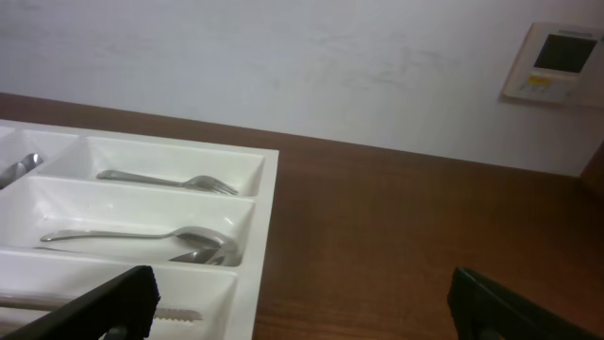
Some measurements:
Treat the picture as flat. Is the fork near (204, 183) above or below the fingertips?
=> Above
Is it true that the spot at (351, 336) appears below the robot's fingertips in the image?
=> Yes
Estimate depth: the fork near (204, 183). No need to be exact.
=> 42 centimetres
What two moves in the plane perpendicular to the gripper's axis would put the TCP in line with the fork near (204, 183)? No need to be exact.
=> Left: 13 centimetres, down: 12 centimetres
